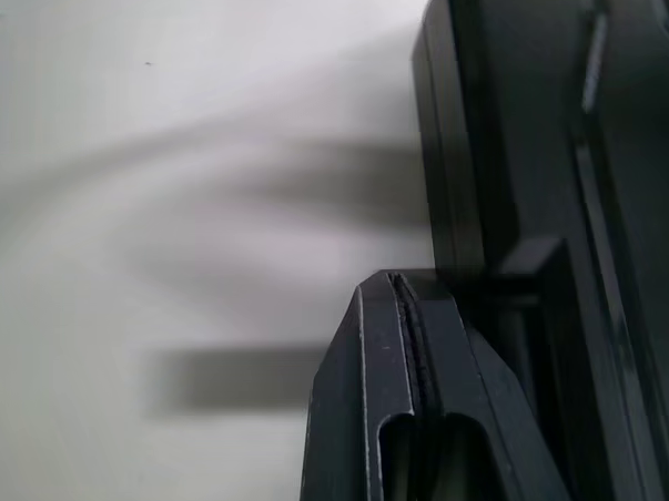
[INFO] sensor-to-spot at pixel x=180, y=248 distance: 9.9 cm
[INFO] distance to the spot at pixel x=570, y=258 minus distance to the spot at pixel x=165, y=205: -3.0 cm
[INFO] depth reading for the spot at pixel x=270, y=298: 9.8 cm
